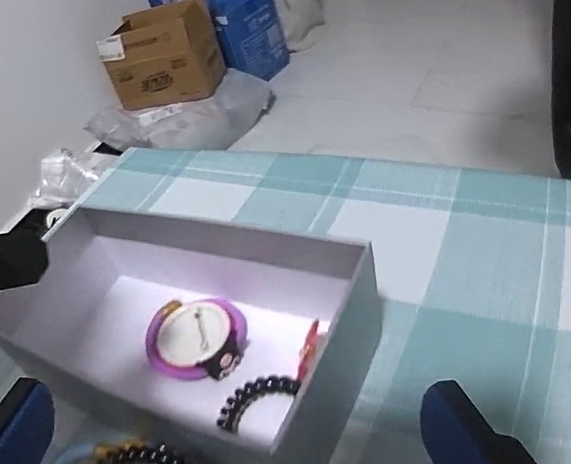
The z-distance from the camera to point 41,160 is 111.5 cm.
Going straight from point 41,160 to the checked cloth near 504,301 covers 116.6 cm.
Ranking the checked cloth near 504,301 and point 77,290 by depth, the farther comes out as point 77,290.
Of the pair point 242,235 and point 27,162, the one farther out is point 27,162.
distance from point 77,290 to point 27,162 is roughly 97.3 cm
From the viewpoint of this photo, point 485,356 is 21.2 cm away.
